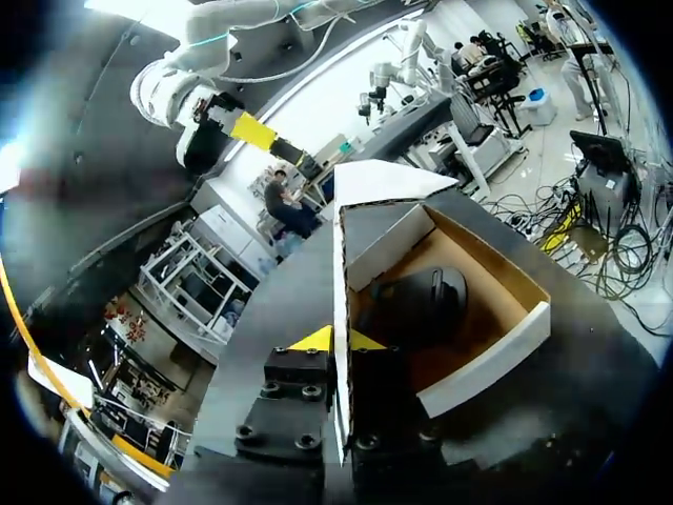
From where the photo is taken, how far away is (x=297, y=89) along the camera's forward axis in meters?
3.758

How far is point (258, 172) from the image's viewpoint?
186.25 inches

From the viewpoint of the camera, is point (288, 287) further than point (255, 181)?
No

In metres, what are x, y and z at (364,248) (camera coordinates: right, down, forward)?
(0.043, 0.003, 0.364)

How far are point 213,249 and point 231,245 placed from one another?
16.04 inches

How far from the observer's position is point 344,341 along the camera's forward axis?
9.0 centimetres

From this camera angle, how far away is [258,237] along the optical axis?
4675 millimetres

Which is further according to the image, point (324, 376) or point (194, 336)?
point (194, 336)

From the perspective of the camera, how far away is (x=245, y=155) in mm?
4537

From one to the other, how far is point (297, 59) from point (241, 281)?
455.0 cm

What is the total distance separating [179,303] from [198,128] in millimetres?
3001

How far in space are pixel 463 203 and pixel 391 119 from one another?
4058 mm

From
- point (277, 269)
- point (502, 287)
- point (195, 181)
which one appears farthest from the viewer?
point (195, 181)

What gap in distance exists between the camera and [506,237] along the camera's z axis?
0.160m

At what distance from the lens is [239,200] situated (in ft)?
15.933

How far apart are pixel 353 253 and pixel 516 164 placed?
1.786 metres

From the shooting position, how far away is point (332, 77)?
3725 mm

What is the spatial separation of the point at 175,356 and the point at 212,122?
3.956 meters

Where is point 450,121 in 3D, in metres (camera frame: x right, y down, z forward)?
(0.690, -0.772, 1.082)

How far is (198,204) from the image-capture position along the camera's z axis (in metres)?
4.434

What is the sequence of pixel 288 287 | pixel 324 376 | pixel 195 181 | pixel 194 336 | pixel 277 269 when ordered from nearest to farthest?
pixel 324 376 < pixel 288 287 < pixel 277 269 < pixel 194 336 < pixel 195 181

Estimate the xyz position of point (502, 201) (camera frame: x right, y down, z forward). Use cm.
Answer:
(111.0, -30.9, 118.5)

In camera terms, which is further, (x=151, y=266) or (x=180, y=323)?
(x=180, y=323)
